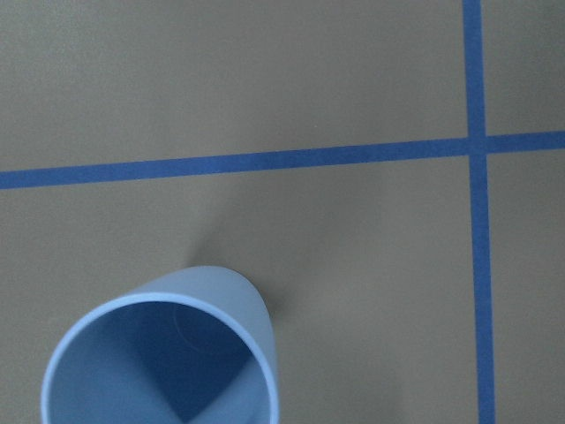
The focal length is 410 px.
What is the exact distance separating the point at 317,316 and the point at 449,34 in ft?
0.559

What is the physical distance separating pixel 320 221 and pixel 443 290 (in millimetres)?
79

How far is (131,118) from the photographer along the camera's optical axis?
0.231 m

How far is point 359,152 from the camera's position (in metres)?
0.226

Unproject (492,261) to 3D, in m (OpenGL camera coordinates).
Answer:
(0.116, -0.026, -0.228)

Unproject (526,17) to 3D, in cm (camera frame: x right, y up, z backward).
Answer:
(12.9, 10.4, -21.6)

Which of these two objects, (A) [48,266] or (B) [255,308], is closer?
(B) [255,308]

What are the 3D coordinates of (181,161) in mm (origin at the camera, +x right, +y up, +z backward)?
(-57, 30, -231)

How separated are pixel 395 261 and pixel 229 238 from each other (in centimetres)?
9.5

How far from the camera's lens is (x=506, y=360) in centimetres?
23.2

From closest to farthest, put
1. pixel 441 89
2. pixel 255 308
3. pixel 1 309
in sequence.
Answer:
pixel 255 308 < pixel 441 89 < pixel 1 309

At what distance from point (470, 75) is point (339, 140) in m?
0.077

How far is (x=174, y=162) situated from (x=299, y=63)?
8.8 cm

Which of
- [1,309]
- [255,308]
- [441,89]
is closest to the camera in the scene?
[255,308]

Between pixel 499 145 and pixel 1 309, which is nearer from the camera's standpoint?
pixel 499 145

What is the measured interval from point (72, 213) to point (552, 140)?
27.0 cm

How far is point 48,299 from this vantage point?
0.243m

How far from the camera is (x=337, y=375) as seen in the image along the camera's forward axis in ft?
0.782

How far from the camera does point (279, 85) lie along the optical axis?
0.739 ft

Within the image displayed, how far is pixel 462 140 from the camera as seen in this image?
22.3 centimetres

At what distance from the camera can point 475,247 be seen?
22.8cm

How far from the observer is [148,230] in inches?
9.29

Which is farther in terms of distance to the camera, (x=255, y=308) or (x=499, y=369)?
(x=499, y=369)
